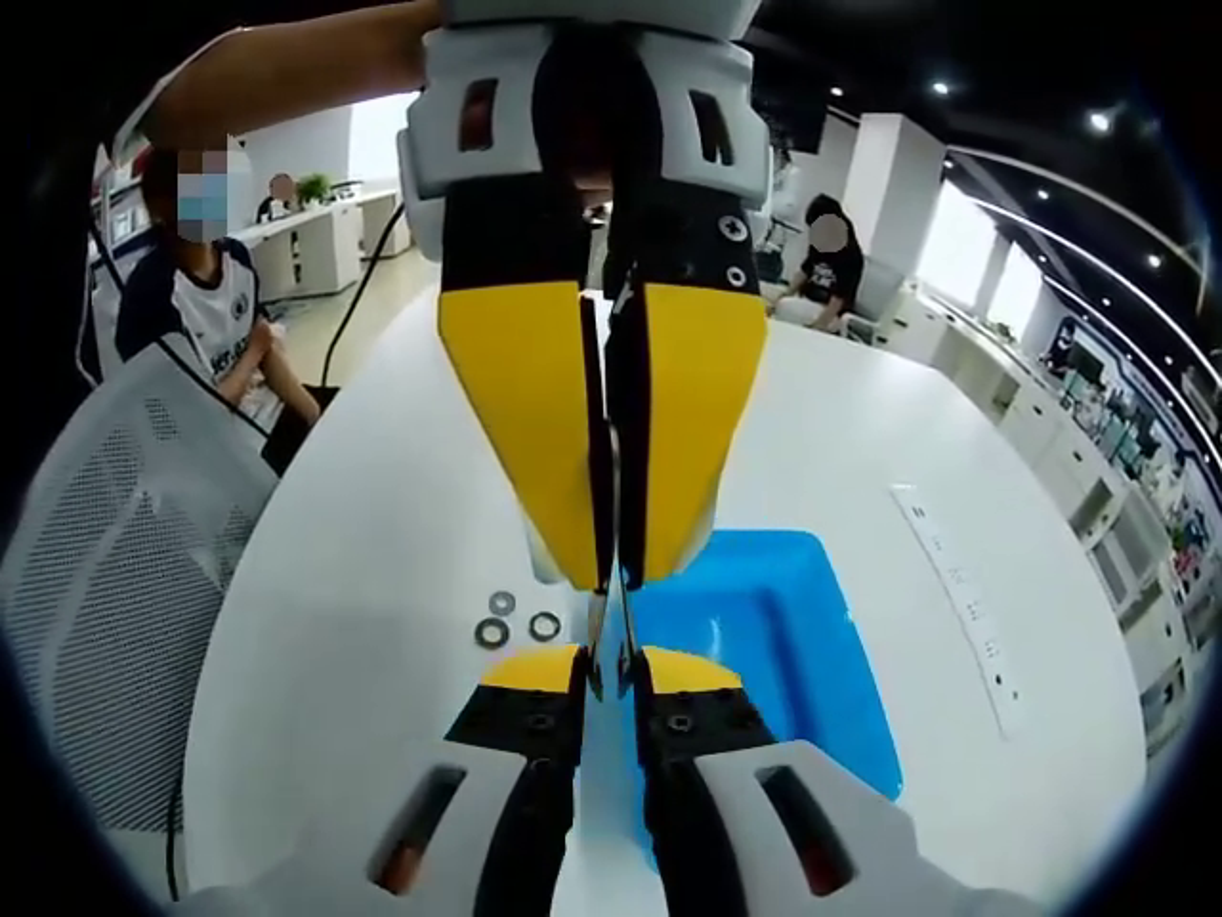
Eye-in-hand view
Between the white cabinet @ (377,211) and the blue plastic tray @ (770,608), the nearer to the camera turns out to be the blue plastic tray.
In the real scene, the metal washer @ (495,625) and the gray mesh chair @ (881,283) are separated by 94.2 inches, point to point.
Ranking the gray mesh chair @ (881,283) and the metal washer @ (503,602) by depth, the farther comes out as the gray mesh chair.
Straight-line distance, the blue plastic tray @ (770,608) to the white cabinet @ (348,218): 142.8 inches.
